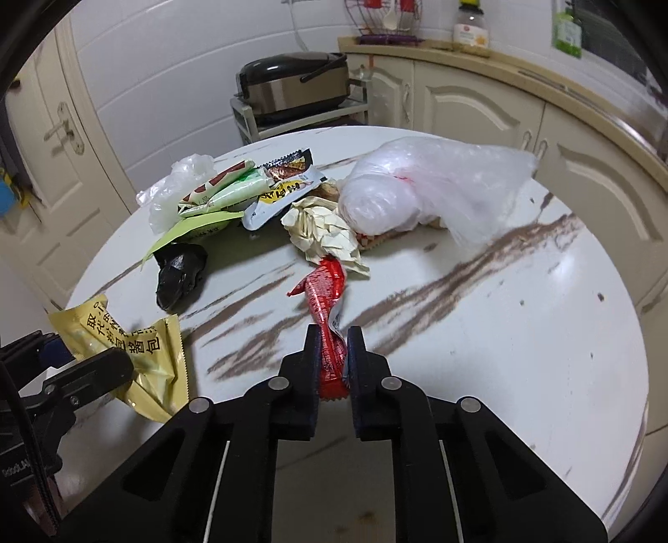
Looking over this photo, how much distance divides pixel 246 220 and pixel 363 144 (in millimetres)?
186

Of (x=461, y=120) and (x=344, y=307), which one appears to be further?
(x=461, y=120)

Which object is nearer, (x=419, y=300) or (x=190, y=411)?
(x=190, y=411)

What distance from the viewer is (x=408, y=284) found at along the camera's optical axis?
15.0 cm

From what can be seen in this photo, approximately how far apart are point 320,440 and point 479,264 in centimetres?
14.2

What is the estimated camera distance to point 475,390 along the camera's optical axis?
0.344ft

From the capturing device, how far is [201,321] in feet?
0.49

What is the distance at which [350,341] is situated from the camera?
0.10 meters

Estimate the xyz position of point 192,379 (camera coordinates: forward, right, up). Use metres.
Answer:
(0.125, -0.081, -0.063)

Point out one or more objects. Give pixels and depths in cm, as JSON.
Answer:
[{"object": "long red plastic wrapper", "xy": [328, 318], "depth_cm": 12.6}, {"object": "crumpled cream paper ball", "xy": [324, 234], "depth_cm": 14.9}, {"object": "yellow wrapper", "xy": [138, 355], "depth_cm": 11.3}]

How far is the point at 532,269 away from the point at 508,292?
35mm

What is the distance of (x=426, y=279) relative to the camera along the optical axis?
0.15 meters

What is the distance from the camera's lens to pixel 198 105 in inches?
29.02

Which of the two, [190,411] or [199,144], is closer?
[190,411]

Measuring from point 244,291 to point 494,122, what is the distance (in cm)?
66.6

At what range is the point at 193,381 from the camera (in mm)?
124

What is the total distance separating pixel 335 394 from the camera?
10.5cm

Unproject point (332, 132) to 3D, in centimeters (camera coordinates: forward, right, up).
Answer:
(31.1, 0.1, 18.4)
